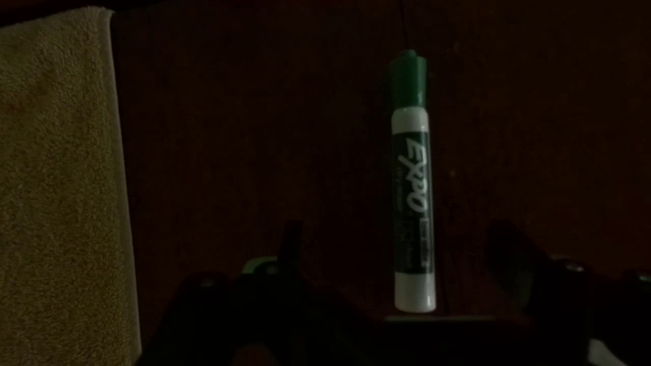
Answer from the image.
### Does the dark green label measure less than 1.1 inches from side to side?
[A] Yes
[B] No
[A] Yes

